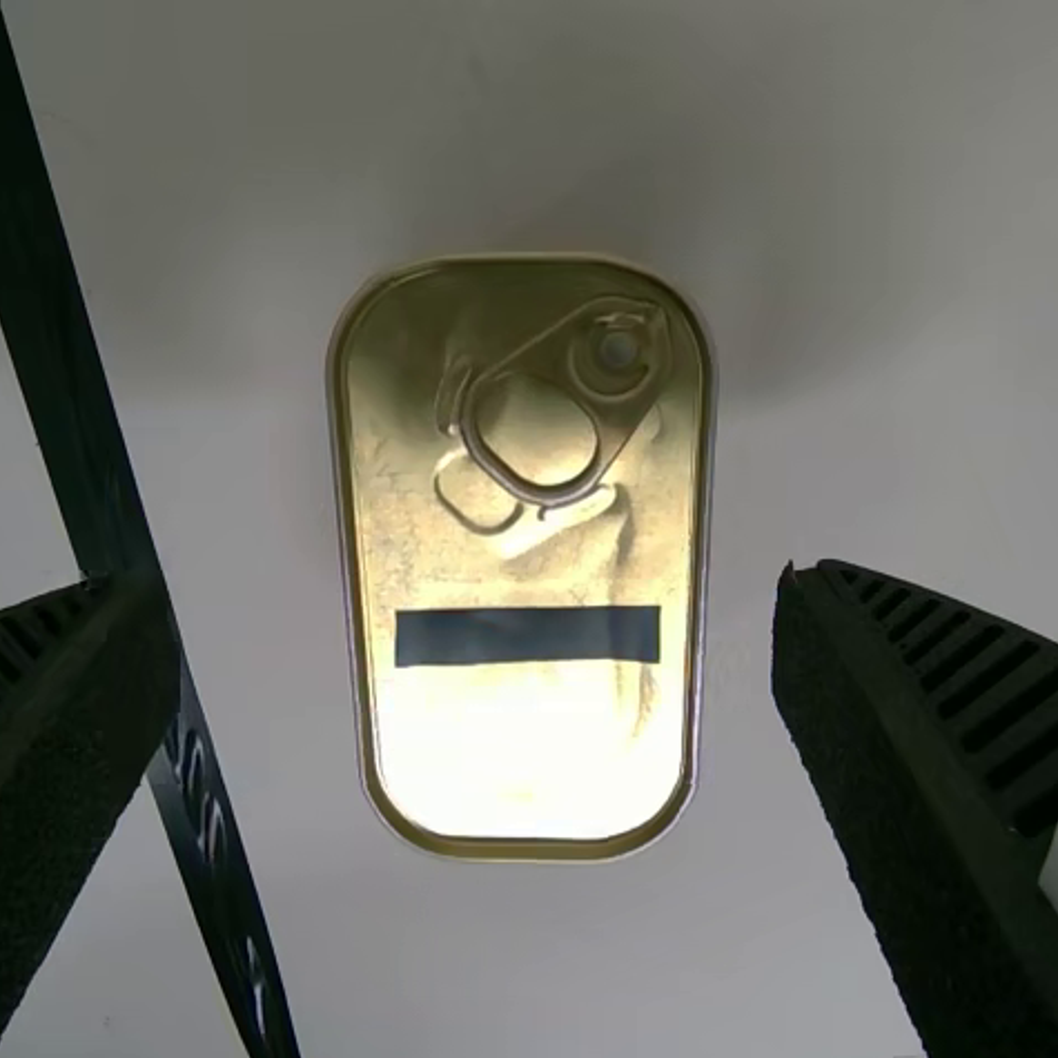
gripper opening for the tin at pixel (526, 745) (centimetres) ... 5.8
